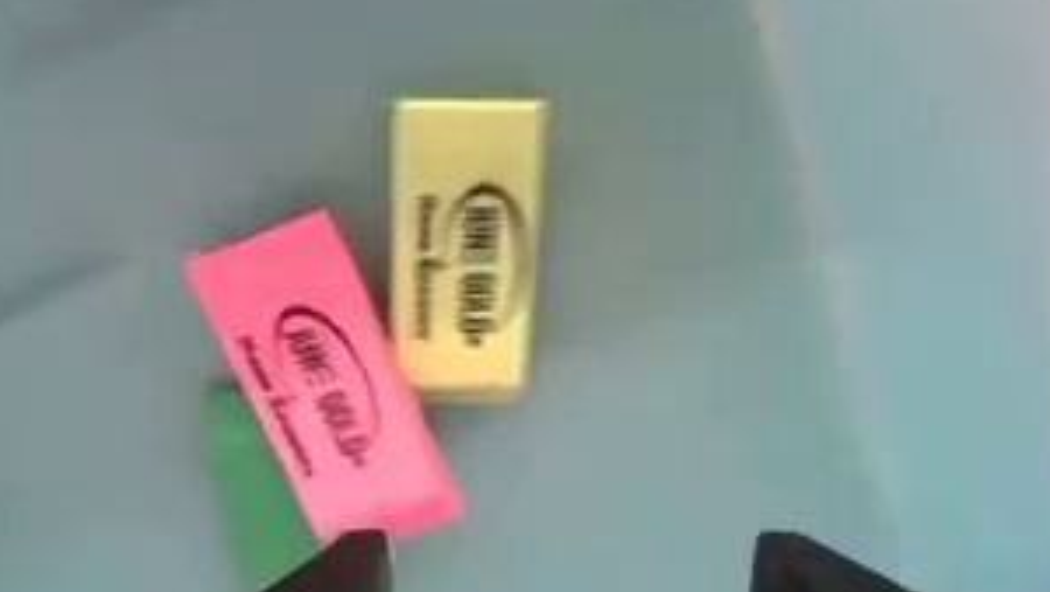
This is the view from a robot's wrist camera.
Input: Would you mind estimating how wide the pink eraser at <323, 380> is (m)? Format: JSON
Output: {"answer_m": 0.022}
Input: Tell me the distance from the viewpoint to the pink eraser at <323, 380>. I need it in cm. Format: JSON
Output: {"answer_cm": 16.6}
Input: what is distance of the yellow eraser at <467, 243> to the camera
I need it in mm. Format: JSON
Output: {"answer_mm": 161}
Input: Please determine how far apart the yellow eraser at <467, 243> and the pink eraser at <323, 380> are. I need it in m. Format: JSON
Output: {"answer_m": 0.029}
